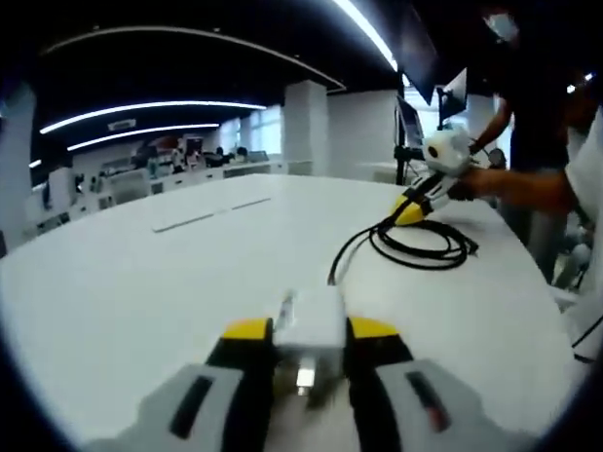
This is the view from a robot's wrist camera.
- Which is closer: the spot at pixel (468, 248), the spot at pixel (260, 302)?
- The spot at pixel (260, 302)
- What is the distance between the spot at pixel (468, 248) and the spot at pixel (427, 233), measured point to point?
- 7.7 centimetres
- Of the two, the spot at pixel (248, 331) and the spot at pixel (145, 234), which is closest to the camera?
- The spot at pixel (248, 331)
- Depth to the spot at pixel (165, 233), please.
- 31.5 centimetres
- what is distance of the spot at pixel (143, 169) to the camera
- 136.5 centimetres
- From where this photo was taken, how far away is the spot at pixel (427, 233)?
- 28.1 centimetres
